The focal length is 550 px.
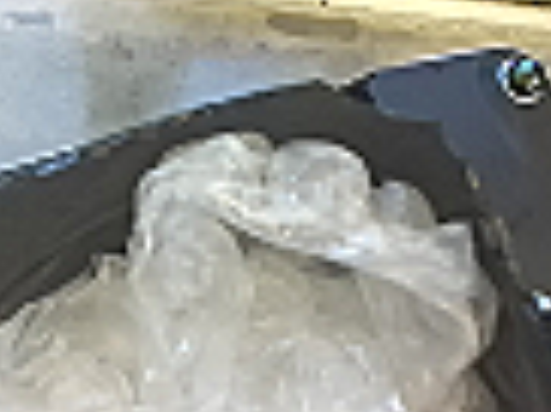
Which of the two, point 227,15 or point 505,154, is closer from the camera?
point 505,154

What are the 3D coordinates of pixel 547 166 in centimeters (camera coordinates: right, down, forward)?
(27.8, -4.0, 57.3)

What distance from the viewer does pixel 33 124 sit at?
72.5cm

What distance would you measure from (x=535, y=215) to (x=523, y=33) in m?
0.665

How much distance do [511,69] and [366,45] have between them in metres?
0.354

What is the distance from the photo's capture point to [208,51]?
83.7cm

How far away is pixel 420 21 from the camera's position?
99.4 centimetres

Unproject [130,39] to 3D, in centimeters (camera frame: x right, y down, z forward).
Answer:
(-21.1, -24.1, 80.4)

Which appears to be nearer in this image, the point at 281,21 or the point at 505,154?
the point at 505,154

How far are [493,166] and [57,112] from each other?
1.803ft

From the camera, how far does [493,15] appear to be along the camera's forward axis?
41.80 inches

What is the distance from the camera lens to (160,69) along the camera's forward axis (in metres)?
0.804

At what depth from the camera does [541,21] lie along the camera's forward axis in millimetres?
1104

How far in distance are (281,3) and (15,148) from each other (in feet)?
1.546

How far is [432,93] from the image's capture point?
58.7 cm

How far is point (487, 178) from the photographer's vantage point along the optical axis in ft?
1.790
